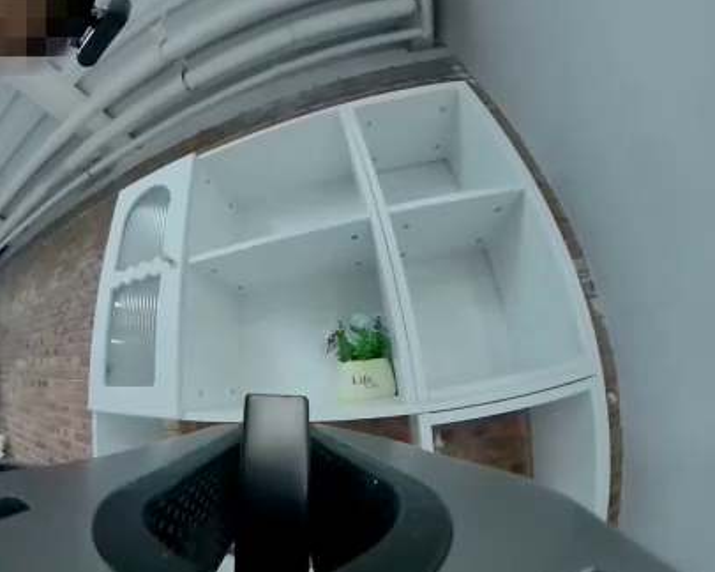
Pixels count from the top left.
Tell me how far into the scene the shelf located at (422, 292) sits, measured from the camera. Tell me briefly.
Answer:
The camera is 661 mm from the shelf located at (422, 292).
Tell me how far into the scene the potted plant located at (364, 352) sits, measured from the camera. Tell me briefly.
Answer:
The camera is 530 mm from the potted plant located at (364, 352).
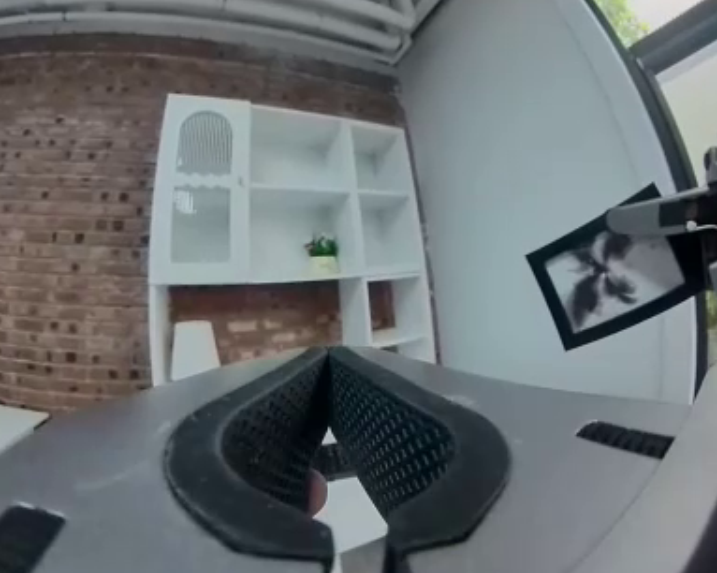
Tell me how far into the scene the small plant located at (319, 248) sits, measured from the camera. Tell me briefly.
Answer:
The camera is 1103 mm from the small plant located at (319, 248).
Tell me how far into the scene pixel (274, 253) sits, measured from the camera. Tell me briefly.
Answer:
The camera is 1113 mm from pixel (274, 253).
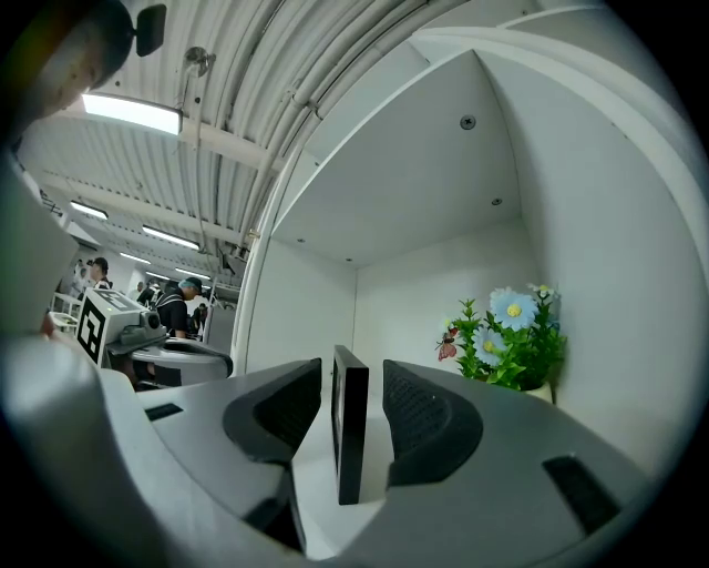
Tell me how far into the scene pixel (349, 324) sits, measured from the camera. Tell me briefly.
Answer:
The camera is 407 mm from pixel (349, 324).
Tell me how far into the scene pixel (458, 350) sits, measured from the camera. Tell me briefly.
Answer:
The camera is 154 mm from pixel (458, 350).
